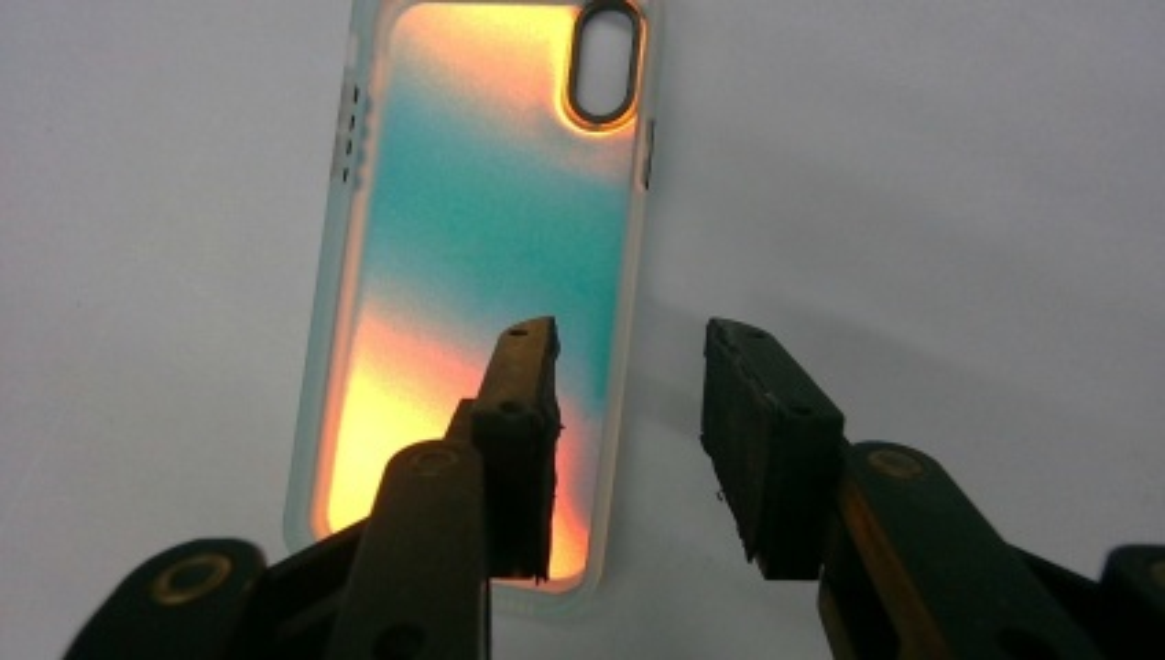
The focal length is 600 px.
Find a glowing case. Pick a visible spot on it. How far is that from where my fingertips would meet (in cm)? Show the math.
Where the fingertips would meet: pixel (628, 364), depth ≈ 11.2 cm
Glowing case: pixel (482, 229), depth ≈ 14.1 cm
Ahead = object depth − fingertip depth = 14.1 − 11.2 = 2.9 cm
Right of the fingertips ≈ -3.2 cm
Down from the fingertips ≈ -3.0 cm
Straight-line distance = √(ahead² + right² + down²) = √(2.9² + (-3.2)² + (-3.0)²) = 5.3 cm
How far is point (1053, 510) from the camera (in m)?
0.124
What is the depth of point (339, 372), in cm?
14.4
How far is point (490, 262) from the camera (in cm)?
14.1
